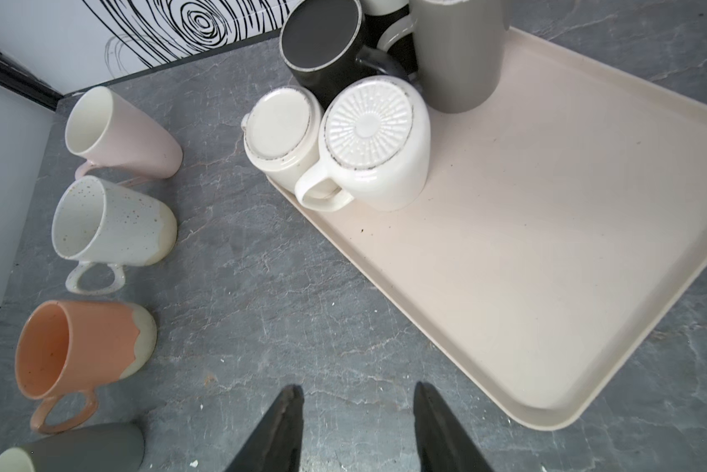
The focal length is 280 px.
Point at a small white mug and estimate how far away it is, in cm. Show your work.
Location: (376, 120)
Edges: (318, 143), (430, 143)
Apparent span = 430 - 318 = 112 px
Physical span ≈ 8.8 cm
Distance = focal length * physical span / apparent span = 280 * 8.8 / 112 = 22.0 cm
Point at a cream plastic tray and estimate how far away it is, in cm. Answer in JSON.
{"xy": [592, 186], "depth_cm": 23.7}
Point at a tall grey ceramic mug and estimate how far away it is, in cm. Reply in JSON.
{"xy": [456, 21], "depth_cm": 19.9}
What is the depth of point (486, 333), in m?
0.241
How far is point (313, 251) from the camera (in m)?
0.313
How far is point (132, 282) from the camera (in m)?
0.397
